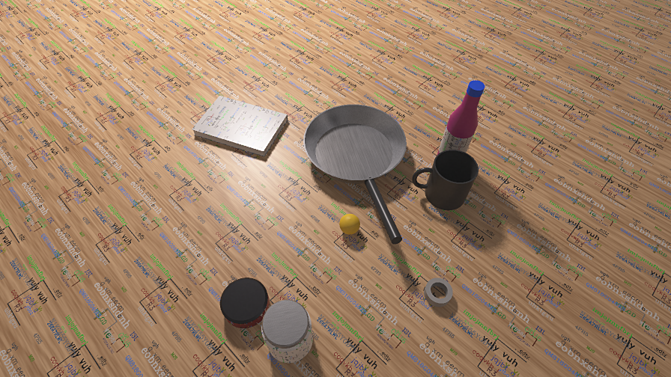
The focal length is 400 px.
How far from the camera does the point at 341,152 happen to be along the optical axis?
95.6 cm

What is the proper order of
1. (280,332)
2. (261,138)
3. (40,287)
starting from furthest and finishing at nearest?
1. (261,138)
2. (40,287)
3. (280,332)

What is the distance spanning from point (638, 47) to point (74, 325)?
64.67 inches

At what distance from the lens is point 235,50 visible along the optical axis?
1196 millimetres

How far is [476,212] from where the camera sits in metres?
0.865

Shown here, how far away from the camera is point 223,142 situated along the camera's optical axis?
0.971 metres

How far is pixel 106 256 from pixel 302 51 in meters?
0.767

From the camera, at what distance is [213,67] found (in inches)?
45.17

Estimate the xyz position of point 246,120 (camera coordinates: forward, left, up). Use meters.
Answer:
(0.994, 0.223, 0.169)

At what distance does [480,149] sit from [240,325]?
2.226 ft

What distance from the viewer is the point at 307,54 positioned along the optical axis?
3.896 ft

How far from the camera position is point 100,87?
109.1 centimetres

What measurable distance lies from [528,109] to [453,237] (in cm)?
47.1

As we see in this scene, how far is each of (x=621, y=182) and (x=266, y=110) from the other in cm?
86.0

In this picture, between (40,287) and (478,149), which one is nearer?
(40,287)

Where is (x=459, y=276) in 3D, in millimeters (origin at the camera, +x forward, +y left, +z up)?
(778, -242, -172)

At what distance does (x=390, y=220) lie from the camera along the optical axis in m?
0.772

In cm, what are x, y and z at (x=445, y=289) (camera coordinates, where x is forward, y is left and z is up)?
(75.1, -20.8, -19.1)

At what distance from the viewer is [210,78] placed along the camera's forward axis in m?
1.118

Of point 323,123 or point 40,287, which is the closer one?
point 40,287

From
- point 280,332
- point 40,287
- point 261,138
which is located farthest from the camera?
point 261,138

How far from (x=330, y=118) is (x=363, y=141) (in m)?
0.101

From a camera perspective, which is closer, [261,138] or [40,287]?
[40,287]
